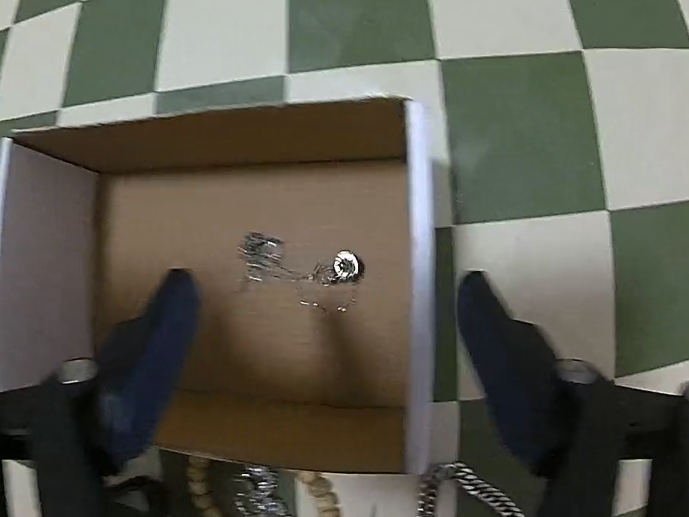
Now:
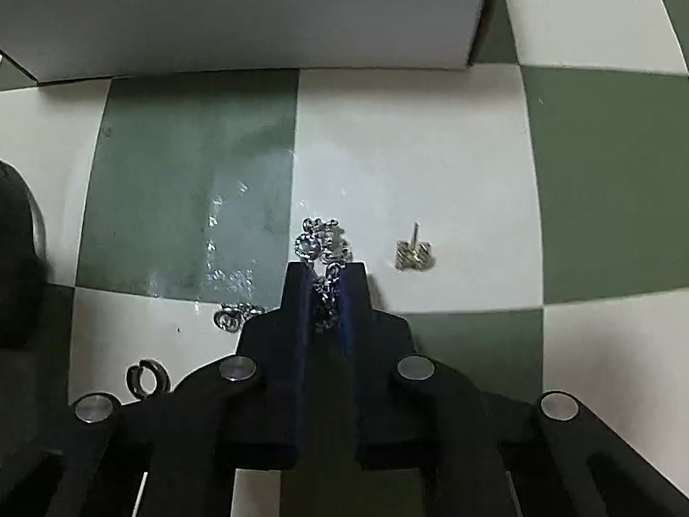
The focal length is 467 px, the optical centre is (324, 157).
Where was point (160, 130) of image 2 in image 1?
hidden
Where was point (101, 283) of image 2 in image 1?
[185, 516]
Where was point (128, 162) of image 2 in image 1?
hidden
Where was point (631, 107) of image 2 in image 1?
hidden
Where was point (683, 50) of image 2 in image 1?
[615, 356]
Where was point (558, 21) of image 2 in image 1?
hidden
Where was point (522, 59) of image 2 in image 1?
[461, 396]
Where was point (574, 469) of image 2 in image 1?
on the gripper
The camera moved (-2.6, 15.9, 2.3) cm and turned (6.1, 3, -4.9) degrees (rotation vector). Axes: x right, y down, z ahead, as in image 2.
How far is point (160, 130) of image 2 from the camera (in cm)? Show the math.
Match in image 1: hidden, so can't triangulate
Estimated depth ≈ 15.2 cm
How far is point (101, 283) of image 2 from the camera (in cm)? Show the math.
Match in image 1: (185, 516)
Lens distortion: too large to triangulate
Estimated depth ≈ 13.6 cm
